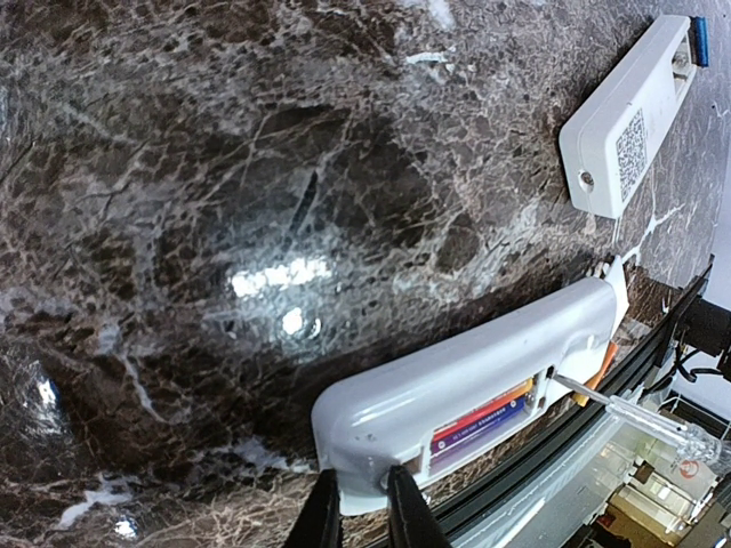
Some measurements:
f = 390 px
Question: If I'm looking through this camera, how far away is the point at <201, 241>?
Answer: 7.0 cm

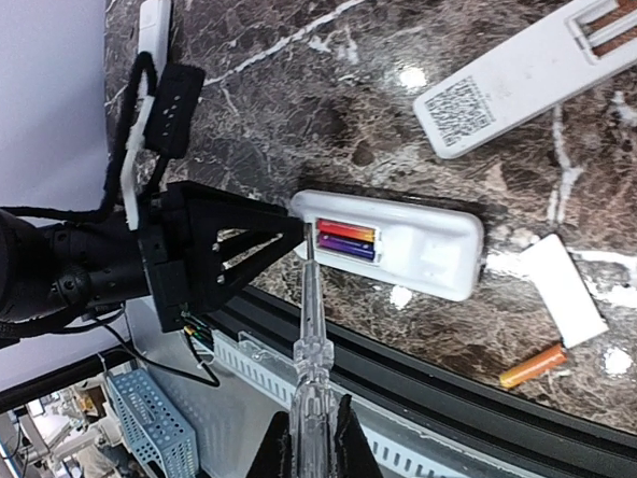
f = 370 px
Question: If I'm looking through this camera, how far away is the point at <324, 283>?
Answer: 27.6 cm

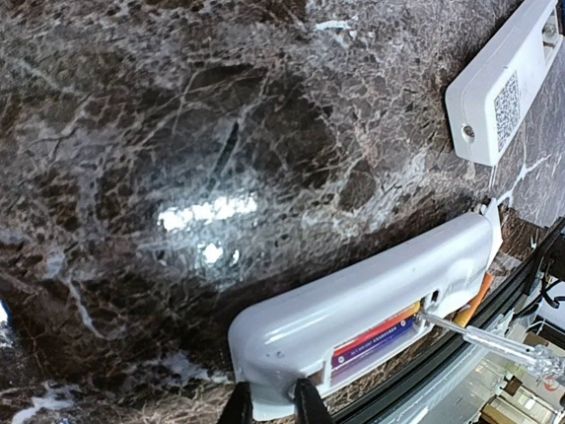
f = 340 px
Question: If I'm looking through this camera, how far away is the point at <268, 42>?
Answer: 7.4 cm

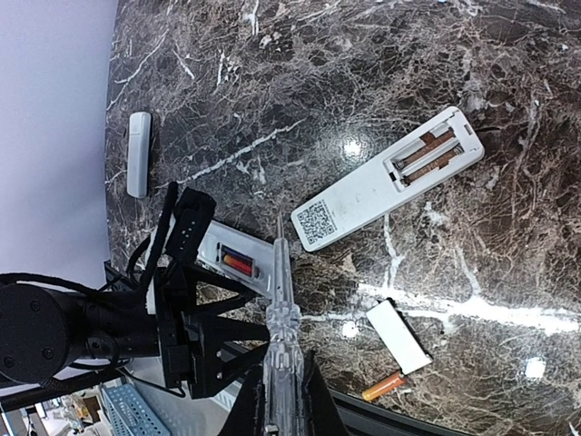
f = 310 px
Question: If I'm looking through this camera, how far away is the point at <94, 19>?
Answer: 56.3 cm

